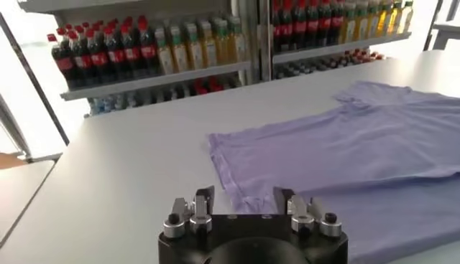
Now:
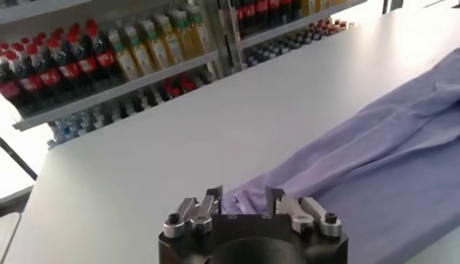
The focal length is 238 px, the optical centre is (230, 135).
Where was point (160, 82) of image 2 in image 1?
[192, 80]
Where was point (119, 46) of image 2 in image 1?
[162, 42]
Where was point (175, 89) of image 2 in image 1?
[204, 88]
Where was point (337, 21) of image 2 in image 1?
[374, 54]
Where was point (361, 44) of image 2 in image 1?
[383, 76]
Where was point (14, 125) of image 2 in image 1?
[60, 95]
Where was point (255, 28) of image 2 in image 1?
[290, 46]
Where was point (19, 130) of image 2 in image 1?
[64, 99]
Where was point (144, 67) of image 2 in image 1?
[180, 65]
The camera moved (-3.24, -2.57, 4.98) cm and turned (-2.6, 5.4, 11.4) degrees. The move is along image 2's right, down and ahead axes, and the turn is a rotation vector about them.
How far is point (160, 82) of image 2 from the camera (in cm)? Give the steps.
Same point in image 1: (192, 80)
Lens distortion: small
With the camera's turn undone = (192, 80) rotated by (2.6, -5.4, -11.4) degrees = (157, 78)
Disparity in y = 78 - 82 = -4 px, too small to triangulate
Depth ≈ 123.6 cm
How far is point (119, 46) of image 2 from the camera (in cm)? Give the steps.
Same point in image 1: (162, 42)
Lens distortion: small
With the camera's turn undone = (162, 42) rotated by (2.6, -5.4, -11.4) degrees = (116, 44)
Disparity in x = 116 - 119 = -3 px, too small to triangulate
Depth ≈ 96.9 cm
